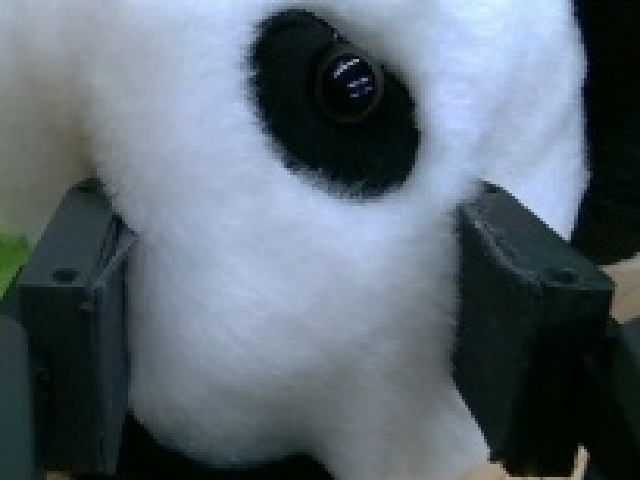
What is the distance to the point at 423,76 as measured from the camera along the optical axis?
8.7 cm

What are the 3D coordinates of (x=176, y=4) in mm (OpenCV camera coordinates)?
(-17, -28, 78)

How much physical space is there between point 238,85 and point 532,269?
39mm

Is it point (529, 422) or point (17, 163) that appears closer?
point (529, 422)

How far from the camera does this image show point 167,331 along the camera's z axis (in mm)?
86

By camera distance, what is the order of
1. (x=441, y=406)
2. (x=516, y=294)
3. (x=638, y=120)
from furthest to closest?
(x=638, y=120) > (x=441, y=406) > (x=516, y=294)

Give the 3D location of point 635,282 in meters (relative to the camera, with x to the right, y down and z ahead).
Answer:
(0.095, 0.013, 0.226)

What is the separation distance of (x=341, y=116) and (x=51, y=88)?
40mm

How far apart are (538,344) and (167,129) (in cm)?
4.8

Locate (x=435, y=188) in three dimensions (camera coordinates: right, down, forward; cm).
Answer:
(1.4, -0.7, 9.0)

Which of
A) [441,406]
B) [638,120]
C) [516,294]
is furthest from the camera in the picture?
[638,120]

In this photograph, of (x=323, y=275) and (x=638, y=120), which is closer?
(x=323, y=275)

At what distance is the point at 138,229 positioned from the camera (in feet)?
0.279

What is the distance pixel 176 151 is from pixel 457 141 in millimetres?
36

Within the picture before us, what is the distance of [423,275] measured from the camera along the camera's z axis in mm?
91

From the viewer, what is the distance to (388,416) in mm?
96

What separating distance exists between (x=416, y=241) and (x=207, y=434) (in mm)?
37

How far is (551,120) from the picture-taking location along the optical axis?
9.9 centimetres

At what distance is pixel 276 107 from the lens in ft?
0.270

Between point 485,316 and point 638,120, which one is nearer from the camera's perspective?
point 485,316

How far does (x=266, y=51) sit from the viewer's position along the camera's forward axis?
3.19 inches

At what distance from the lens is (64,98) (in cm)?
8.8

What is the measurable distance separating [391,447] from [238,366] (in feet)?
0.087
